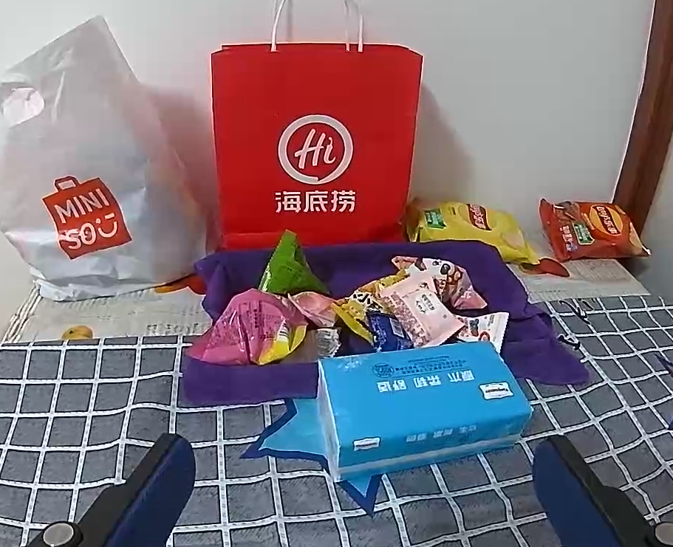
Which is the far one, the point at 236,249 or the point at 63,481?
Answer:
The point at 236,249, by depth.
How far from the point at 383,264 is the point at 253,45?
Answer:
I get 326 mm.
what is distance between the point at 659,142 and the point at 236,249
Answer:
Roughly 724 mm.
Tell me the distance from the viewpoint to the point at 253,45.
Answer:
Estimated at 516 mm.
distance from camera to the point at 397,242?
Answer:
Close to 577 mm.
